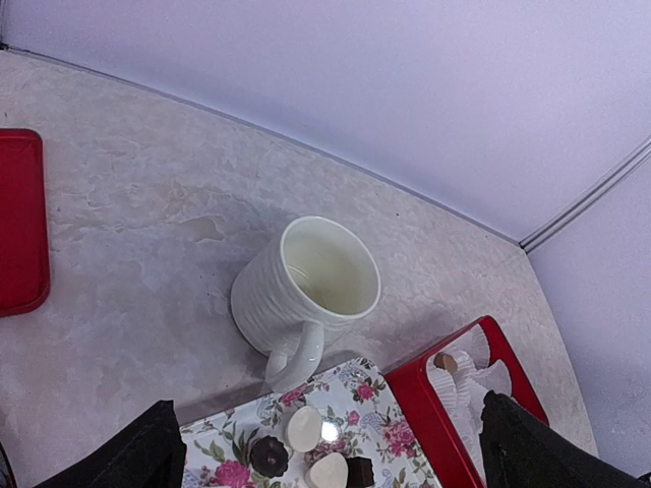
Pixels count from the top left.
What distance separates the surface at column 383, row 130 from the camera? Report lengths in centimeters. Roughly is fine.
53 cm.
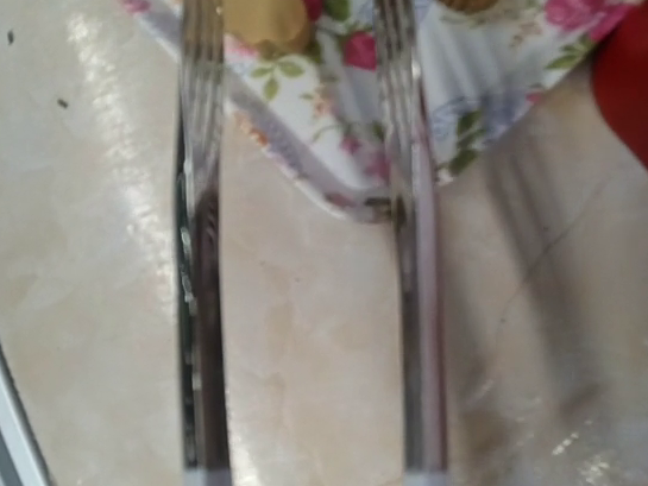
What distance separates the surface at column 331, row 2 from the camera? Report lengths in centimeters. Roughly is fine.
18 cm.
